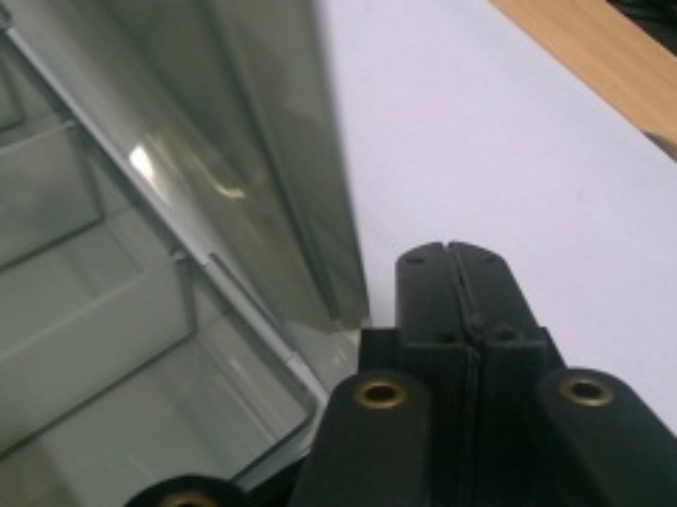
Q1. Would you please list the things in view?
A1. A black gripper, a clear compartment box, a white surface and a strip of light wood.

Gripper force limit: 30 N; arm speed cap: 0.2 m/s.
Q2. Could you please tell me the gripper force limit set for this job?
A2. 30 N

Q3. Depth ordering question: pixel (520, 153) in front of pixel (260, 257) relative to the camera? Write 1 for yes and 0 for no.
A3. 0

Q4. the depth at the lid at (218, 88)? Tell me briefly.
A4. The distance between the lens and the lid at (218, 88) is 22.7 cm.

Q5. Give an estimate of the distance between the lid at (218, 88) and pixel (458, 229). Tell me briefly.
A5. The direct distance between the lid at (218, 88) and pixel (458, 229) works out to 10.1 cm.

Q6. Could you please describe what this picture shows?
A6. A closed black gripper points over a white surface, next to a clear plastic box with divided compartments and a raised, see-through panel.

